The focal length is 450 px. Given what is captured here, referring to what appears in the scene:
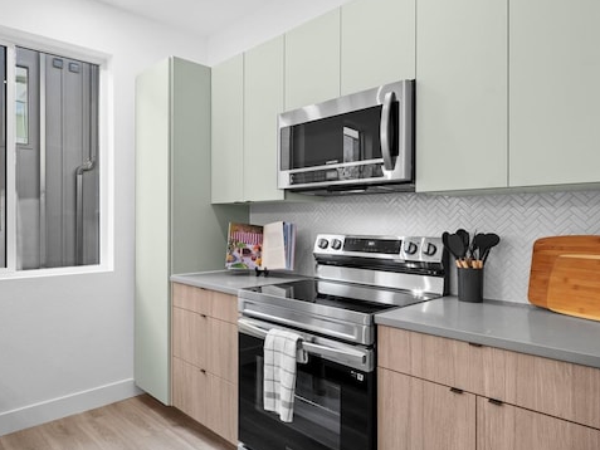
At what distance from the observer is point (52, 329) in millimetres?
2676

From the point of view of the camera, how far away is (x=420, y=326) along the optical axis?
154 cm

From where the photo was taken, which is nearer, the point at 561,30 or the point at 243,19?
the point at 561,30

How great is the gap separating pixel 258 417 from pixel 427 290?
967 millimetres

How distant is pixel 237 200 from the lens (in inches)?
107

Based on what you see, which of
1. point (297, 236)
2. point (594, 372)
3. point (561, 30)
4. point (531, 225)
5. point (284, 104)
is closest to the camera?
point (594, 372)

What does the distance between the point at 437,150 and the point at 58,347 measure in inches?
97.1

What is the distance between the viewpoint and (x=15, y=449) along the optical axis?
7.64 feet

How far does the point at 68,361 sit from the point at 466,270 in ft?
7.86

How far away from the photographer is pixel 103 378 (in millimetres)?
2910

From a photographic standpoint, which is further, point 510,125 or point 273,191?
point 273,191

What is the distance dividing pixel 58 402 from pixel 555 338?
271cm

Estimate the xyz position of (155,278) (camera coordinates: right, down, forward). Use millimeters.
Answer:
(-926, 341, 2817)

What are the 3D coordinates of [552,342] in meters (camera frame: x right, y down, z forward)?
(0.70, 0.33, 1.32)

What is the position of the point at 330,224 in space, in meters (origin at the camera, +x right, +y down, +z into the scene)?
(0.17, 0.00, 2.65)

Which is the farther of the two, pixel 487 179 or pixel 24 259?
pixel 24 259

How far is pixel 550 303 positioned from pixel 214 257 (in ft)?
6.28

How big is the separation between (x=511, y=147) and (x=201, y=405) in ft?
6.56

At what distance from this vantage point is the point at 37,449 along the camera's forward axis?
2335 millimetres

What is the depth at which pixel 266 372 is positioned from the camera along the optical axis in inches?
76.7

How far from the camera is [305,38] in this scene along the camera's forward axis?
2291mm

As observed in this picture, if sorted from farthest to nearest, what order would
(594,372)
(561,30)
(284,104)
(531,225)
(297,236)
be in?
(297,236) > (284,104) > (531,225) > (561,30) > (594,372)

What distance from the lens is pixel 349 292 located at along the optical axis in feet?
7.46
